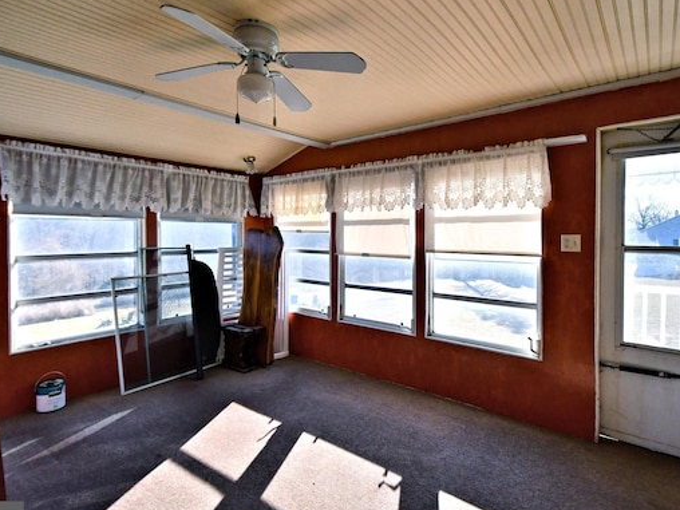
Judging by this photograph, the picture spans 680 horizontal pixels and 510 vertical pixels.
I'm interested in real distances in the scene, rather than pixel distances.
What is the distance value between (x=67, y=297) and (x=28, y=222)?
741mm

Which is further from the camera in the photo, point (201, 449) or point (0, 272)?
point (0, 272)

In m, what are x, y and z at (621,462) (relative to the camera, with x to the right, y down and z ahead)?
(1.83, 1.34, 2.32)

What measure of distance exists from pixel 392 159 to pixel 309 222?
1374 mm

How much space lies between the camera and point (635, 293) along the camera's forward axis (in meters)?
2.48

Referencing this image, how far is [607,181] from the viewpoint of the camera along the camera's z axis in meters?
2.53

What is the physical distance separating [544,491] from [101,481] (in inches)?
103

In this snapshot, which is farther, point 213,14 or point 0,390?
point 0,390

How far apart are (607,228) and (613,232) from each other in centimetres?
5

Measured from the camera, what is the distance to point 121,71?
2.40 metres

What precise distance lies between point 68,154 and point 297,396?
3010 mm

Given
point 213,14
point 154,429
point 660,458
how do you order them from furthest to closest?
point 154,429 > point 660,458 > point 213,14

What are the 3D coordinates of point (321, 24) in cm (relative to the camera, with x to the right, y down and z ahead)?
(-9, -116, 185)

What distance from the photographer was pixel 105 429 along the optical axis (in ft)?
9.77

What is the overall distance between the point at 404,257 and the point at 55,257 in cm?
323

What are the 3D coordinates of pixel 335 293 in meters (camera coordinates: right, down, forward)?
(-0.04, 0.44, 4.26)

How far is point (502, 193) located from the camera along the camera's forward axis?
9.34 feet

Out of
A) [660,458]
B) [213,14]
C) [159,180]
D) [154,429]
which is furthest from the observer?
[159,180]

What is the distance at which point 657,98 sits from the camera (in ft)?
7.57

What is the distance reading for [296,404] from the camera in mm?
3317

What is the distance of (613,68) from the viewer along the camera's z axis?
7.30 ft

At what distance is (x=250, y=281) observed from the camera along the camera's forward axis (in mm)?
4563

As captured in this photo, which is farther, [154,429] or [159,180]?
[159,180]
